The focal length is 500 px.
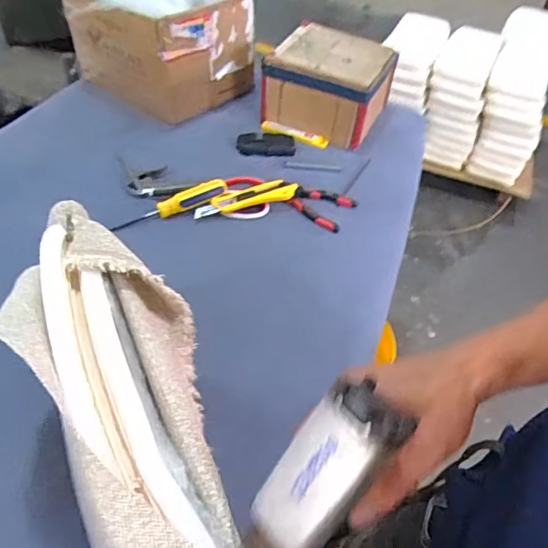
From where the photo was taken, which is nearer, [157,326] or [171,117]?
[157,326]

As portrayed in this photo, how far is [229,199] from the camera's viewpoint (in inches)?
32.31

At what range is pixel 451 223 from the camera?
2.00 metres

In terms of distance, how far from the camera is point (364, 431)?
23.9 cm

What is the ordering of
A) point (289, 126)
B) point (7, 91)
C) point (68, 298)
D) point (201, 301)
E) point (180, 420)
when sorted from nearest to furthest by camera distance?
point (180, 420)
point (68, 298)
point (201, 301)
point (289, 126)
point (7, 91)

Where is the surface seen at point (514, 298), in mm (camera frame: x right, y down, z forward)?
(946, 98, 1916)

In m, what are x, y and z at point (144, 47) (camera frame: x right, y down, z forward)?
(-0.236, -0.415, 0.941)

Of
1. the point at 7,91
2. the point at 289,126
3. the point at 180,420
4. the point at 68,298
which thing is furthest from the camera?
the point at 7,91

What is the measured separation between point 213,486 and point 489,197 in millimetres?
2057

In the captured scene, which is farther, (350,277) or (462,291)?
(462,291)

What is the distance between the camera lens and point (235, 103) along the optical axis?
3.425 feet

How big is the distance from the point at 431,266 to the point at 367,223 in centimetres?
112.7

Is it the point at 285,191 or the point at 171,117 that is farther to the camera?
the point at 171,117

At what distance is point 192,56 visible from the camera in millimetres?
935

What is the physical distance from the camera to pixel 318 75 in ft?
3.08

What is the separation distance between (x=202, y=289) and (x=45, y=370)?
16.82 inches

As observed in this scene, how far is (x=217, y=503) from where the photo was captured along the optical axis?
332 mm

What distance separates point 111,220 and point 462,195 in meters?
1.68

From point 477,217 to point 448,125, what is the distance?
39.3cm

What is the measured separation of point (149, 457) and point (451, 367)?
0.21 m

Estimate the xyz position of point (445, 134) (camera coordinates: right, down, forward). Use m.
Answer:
(0.695, -0.562, 1.991)

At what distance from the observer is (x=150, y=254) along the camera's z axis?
30.40 inches

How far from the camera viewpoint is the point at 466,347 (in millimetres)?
320
